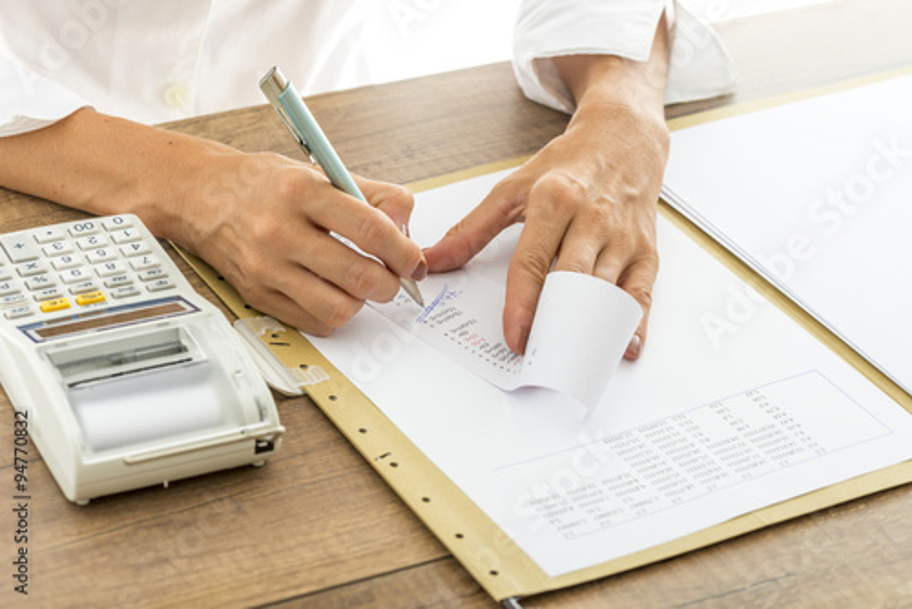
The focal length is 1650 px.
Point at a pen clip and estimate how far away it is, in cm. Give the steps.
Position in the image: (276, 103)
Edges: (267, 73), (314, 163)
Apparent size = √((314 − 267)² + (163 − 73)²) = 102 px
Actual size ≈ 4.1 cm
Distance = focal length × actual size / apparent size = 1650 × 4.1 / 102 = 66.3 cm
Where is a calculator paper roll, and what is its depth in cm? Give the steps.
Position in the image: (148, 407)
Edges: (77, 416), (230, 396)
Apparent size = √((230 − 77)² + (416 − 396)²) = 154 px
Actual size ≈ 5.7 cm
Distance = focal length × actual size / apparent size = 1650 × 5.7 / 154 = 61.1 cm
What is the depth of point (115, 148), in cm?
74.8
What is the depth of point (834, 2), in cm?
98.7
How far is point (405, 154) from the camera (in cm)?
81.6
